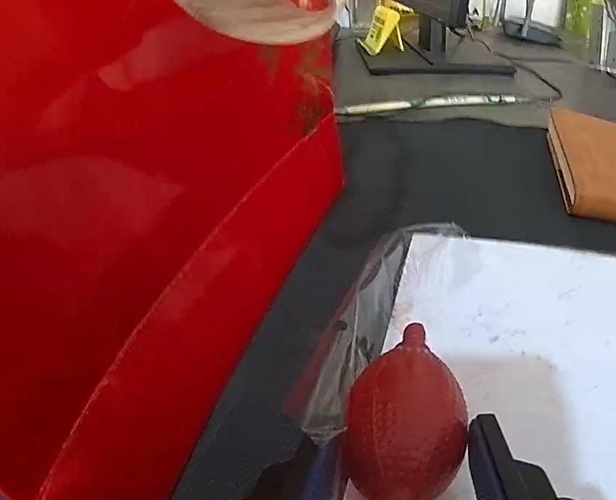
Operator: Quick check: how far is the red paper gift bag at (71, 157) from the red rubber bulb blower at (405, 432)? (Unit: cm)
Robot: Around 10.5 cm.
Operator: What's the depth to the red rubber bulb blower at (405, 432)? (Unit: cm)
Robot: That's 10.0 cm.
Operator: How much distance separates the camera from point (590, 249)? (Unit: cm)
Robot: That's 21.8 cm.
